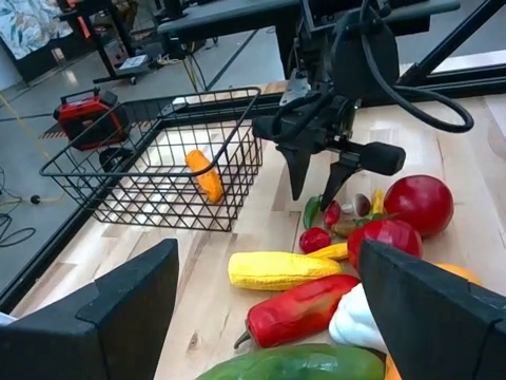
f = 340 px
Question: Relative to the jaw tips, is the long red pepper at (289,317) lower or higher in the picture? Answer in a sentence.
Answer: In the picture, the long red pepper at (289,317) appears lower than the jaw tips.

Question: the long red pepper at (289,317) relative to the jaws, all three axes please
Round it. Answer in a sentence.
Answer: It needs 1 inch to the right, 6 inches down and 6 inches forward.

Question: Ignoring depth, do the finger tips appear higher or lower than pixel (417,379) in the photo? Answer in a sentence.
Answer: In the photo, the finger tips appear higher than pixel (417,379).

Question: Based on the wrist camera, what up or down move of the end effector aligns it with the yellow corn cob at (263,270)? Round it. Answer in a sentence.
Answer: Move 6 inches down.

